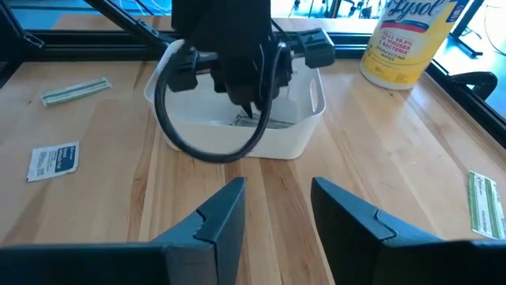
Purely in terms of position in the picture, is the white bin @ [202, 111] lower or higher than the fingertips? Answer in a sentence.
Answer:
The white bin @ [202, 111] is higher in the picture.
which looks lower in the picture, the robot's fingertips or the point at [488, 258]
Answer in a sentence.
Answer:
In the picture, the point at [488, 258] appears lower than the robot's fingertips.
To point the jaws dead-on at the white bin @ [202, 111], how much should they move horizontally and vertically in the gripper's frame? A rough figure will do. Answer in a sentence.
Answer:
The gripper should go 9 cm to the left and 3 cm down.
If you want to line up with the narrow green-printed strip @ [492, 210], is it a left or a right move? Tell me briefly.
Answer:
My answer: right.
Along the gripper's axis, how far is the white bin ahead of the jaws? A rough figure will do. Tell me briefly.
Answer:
27 cm or so.
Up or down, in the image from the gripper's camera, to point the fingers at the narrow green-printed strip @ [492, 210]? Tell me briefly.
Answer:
Down, as the camera sees it.
